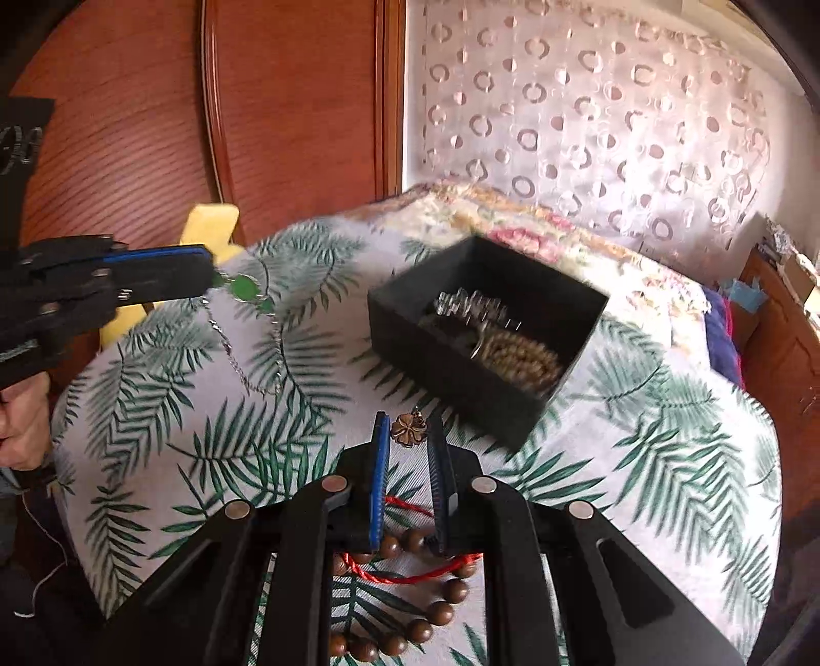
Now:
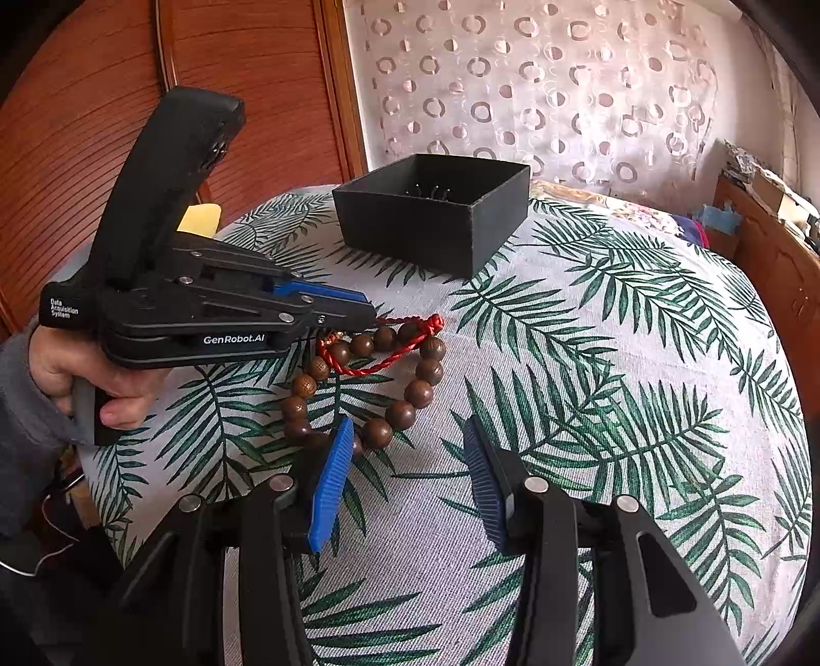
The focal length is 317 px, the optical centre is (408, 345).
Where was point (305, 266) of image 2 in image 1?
[320, 372]
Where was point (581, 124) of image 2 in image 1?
[627, 172]
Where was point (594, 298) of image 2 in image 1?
[632, 491]
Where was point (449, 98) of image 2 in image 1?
[498, 119]
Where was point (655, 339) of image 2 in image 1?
[672, 543]
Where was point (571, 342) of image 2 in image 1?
hidden
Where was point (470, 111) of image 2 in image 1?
[517, 136]
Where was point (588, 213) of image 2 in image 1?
[647, 341]
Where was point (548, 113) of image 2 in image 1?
[595, 154]
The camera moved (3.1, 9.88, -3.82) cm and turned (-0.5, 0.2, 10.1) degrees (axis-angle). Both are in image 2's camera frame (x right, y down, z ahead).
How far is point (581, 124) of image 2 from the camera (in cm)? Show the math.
Match in image 1: (627, 172)
Lens distortion: too large to triangulate
Estimated depth ≈ 133.9 cm
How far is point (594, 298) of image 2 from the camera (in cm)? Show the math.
Match in image 1: (632, 491)
Lens distortion: too large to triangulate
Estimated depth ≈ 19.1 cm
